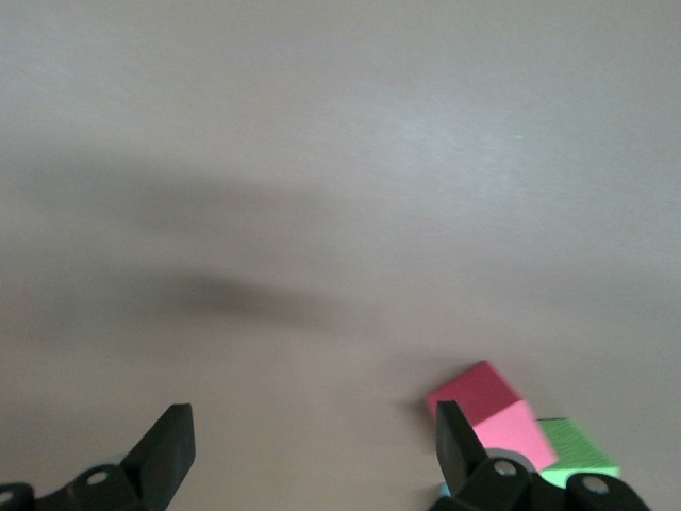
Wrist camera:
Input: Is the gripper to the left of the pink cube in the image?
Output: yes
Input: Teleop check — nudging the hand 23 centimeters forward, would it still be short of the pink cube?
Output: no
